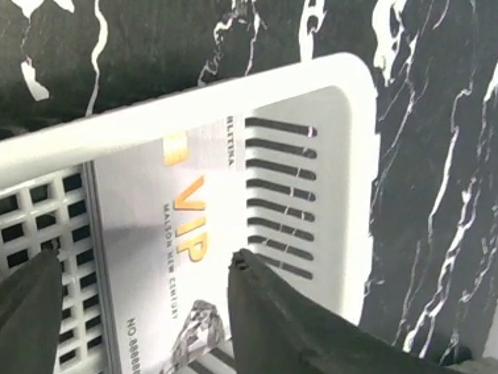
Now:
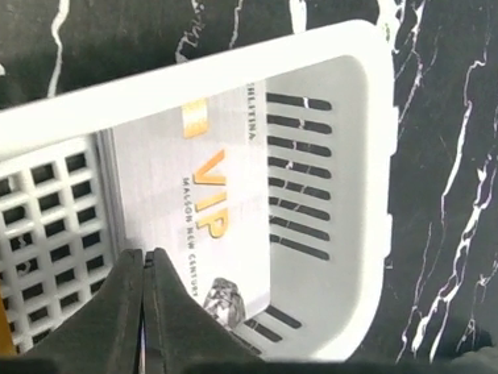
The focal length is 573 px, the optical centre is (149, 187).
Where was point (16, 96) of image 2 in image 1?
[57, 117]
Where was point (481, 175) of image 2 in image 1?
[465, 197]
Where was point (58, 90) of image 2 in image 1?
[94, 111]
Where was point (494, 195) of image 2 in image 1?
[477, 216]
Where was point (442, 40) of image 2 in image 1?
[432, 70]
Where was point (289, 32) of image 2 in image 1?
[297, 60]
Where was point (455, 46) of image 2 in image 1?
[444, 76]
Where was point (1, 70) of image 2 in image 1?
[46, 94]
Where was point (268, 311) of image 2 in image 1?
hidden
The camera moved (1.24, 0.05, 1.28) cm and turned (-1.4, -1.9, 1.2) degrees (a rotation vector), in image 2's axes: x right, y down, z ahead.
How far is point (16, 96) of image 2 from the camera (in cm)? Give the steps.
In image 1: (57, 117)
Lens distortion: small
Corrected for the turn = (57, 117) rotated by (1.4, 1.9, -1.2) degrees = (75, 105)
Parallax in x = 75 − 16 = 59 px
Pixels from centre = 75 − 149 = -74 px
Depth = (focal length × move right − pixels from centre × move ahead) / parallax = (573 × 1.24 − (-74) × 1.28) / 59 = (710.52 − (-94.72)) / 59 = 805.24 / 59 = 13.6 cm
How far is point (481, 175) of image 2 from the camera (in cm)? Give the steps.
In image 1: (465, 197)
Lens distortion: small
Corrected for the turn = (465, 197) rotated by (1.4, 1.9, -1.2) degrees = (490, 176)
Parallax in x = 490 − 481 = 9 px, too small to triangulate
Depth ≈ 31.7 cm
